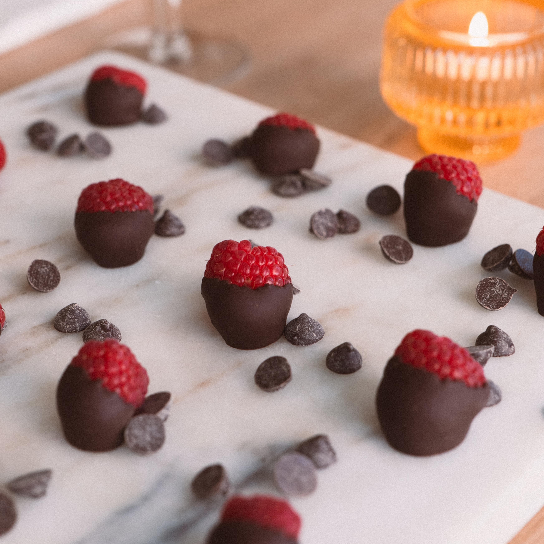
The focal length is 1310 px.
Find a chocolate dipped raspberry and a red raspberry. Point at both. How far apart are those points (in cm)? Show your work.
Chocolate dipped raspberry: at (429, 394), depth ≈ 27.7 cm
Red raspberry: at (440, 357), depth ≈ 27.9 cm
Difference across the image ≈ 0.8 cm
Depth difference = 27.9 − 27.7 = 0.2 cm
Total distance = √(difference across the image² + depth difference²) = √(0.8² + 0.2²) = 0.8 cm
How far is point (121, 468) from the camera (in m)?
0.281
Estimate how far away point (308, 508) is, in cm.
27.1
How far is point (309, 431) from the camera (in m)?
0.289
